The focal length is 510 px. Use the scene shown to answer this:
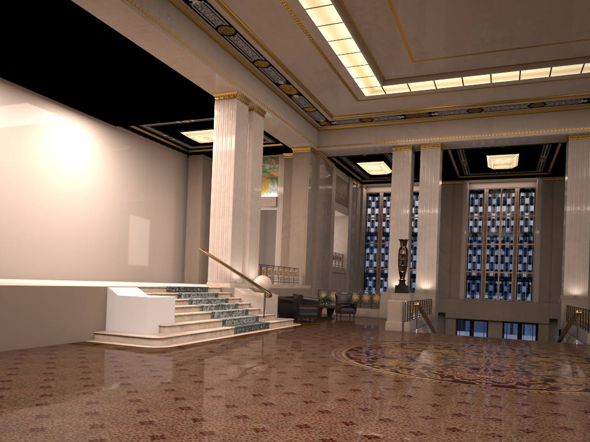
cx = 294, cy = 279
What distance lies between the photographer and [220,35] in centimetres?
1257

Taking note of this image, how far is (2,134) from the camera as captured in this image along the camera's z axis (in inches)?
537

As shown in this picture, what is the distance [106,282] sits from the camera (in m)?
13.9

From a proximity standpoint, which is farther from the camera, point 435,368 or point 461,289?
point 461,289

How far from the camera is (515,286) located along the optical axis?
78.3ft

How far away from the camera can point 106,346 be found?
27.5ft

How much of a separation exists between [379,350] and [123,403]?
560 centimetres

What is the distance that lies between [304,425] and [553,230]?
870 inches

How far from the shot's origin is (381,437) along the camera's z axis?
3.92 metres

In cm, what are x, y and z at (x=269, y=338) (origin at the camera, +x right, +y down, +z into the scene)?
(-52, 122, 1053)

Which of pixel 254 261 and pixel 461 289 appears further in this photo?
pixel 461 289

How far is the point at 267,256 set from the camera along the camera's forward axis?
94.6 feet

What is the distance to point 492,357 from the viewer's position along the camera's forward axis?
8.93 metres

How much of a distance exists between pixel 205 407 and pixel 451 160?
61.7 ft

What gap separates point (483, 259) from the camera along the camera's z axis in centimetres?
2444

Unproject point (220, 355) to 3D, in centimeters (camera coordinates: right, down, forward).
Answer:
(-115, 118, 780)

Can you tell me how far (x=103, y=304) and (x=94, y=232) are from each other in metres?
8.44

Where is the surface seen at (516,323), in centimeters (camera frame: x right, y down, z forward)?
(1020, 205, 2337)

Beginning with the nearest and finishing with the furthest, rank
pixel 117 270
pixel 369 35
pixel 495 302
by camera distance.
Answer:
1. pixel 369 35
2. pixel 117 270
3. pixel 495 302

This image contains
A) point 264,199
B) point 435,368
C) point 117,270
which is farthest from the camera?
point 264,199

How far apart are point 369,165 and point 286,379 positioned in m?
17.3

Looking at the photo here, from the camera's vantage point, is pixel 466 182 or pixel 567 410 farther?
pixel 466 182

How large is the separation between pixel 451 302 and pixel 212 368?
19.3 m
